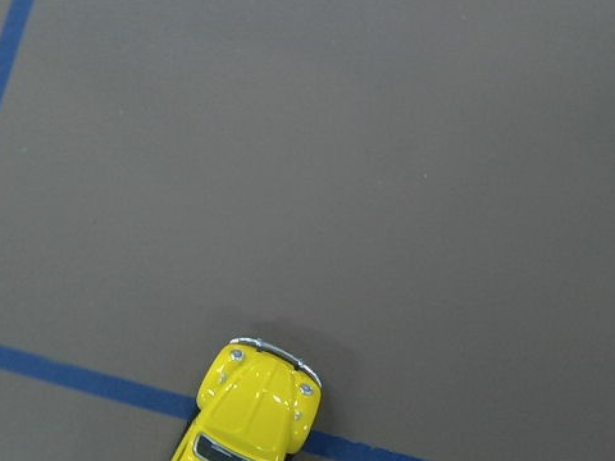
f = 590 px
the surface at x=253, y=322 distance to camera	256mm
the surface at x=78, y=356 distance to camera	258mm
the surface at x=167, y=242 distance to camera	259mm
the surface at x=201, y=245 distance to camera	259mm
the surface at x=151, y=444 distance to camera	257mm
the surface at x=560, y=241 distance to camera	255mm
